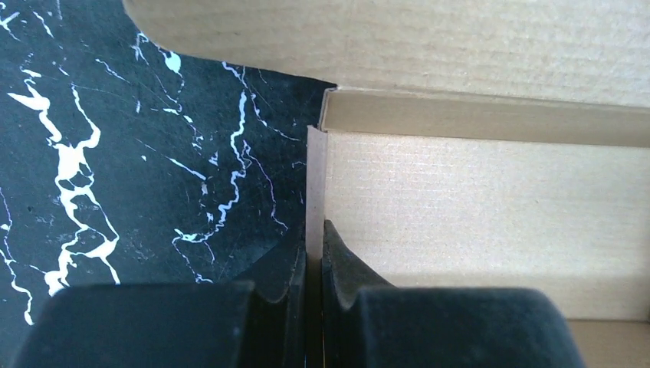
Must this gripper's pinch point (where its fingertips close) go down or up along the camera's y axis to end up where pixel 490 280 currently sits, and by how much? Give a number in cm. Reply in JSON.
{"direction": "down", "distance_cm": 3.3}

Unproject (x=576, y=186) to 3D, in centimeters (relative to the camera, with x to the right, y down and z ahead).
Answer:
(12.7, 0.0, 16.2)

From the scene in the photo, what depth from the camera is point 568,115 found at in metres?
0.143

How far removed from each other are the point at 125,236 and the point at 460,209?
0.163 meters

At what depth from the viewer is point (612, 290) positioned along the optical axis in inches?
7.15

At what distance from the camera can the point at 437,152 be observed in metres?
0.151

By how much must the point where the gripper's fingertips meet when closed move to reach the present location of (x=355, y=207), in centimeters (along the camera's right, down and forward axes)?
(1.9, -0.8, 0.8)

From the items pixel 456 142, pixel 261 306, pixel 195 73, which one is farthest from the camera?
pixel 456 142

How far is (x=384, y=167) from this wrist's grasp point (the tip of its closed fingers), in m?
0.042

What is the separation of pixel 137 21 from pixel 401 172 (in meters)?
0.121

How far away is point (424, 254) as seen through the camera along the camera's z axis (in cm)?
17.1

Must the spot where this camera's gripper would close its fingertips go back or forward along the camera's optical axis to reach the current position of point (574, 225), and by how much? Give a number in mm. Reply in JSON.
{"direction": "forward", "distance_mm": 20}

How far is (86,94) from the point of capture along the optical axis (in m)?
0.129

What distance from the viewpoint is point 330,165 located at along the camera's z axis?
0.149 metres

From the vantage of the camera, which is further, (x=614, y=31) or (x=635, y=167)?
(x=635, y=167)

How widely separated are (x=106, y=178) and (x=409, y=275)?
15.4 centimetres

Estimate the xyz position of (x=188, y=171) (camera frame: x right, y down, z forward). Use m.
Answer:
(-0.058, -0.007, 0.147)

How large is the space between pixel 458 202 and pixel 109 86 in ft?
0.525

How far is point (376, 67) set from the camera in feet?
0.434

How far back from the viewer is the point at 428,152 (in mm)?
150

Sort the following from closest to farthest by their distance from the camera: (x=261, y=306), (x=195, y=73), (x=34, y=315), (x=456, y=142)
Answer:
(x=261, y=306) → (x=195, y=73) → (x=456, y=142) → (x=34, y=315)

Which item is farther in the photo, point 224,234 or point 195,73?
point 224,234

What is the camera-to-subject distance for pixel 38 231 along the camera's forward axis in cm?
15.2

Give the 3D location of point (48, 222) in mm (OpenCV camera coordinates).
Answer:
(-125, 16, 151)

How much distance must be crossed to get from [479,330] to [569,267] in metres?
0.194

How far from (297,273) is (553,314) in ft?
0.202
